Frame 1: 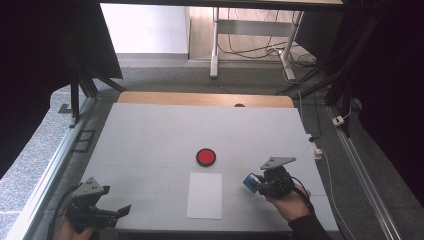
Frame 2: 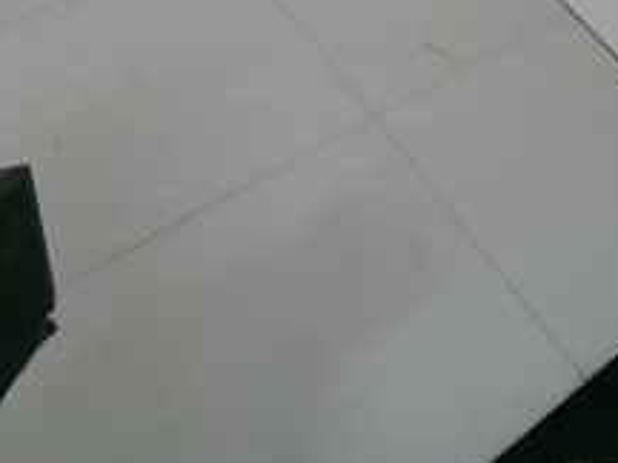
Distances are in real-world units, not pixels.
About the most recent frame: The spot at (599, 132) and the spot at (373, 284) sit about 11 centimetres from each other.
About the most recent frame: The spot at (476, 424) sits 18 centimetres from the camera.
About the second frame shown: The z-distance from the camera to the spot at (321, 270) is 19 centimetres.
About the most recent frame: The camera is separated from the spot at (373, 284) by 19 centimetres.
